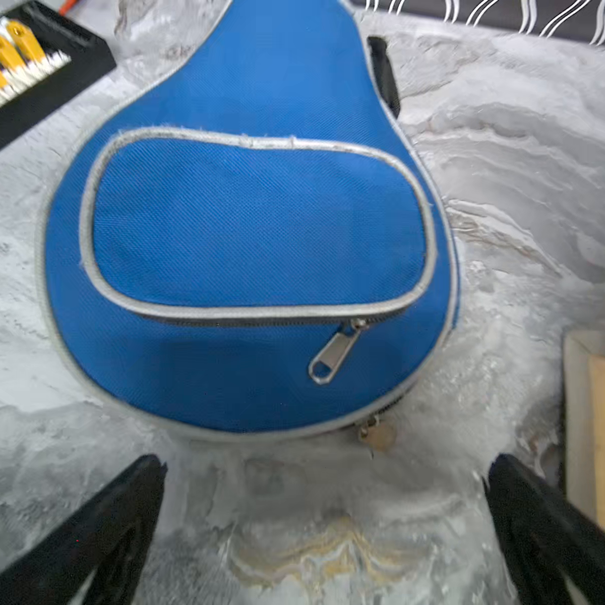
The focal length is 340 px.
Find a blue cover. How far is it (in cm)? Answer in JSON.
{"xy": [250, 235], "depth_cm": 14.1}
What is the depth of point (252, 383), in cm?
13.5
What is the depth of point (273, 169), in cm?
15.4
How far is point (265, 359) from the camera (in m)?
0.136
